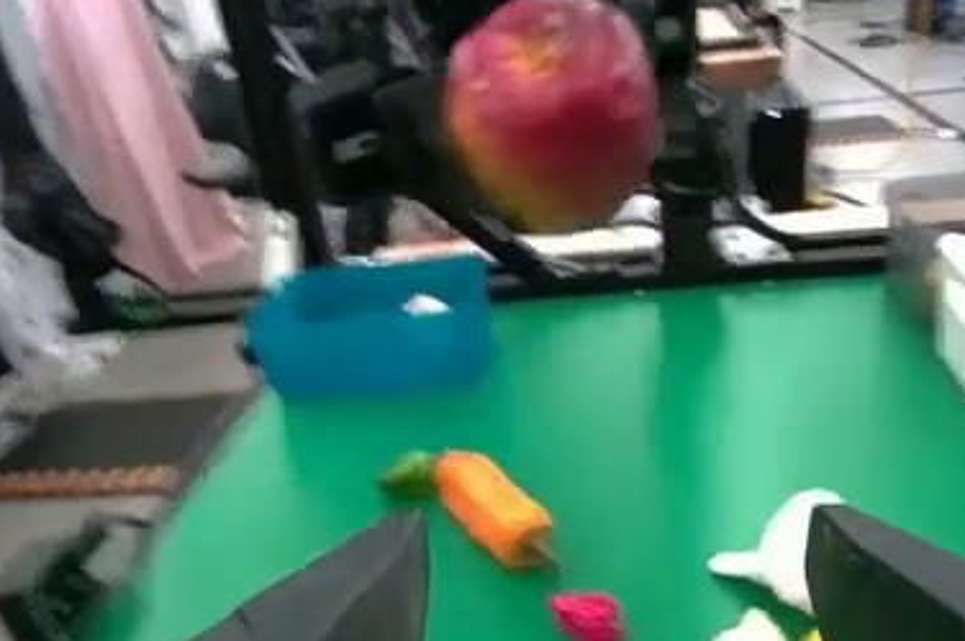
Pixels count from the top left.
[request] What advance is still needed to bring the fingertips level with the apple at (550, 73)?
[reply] About 20.0 cm
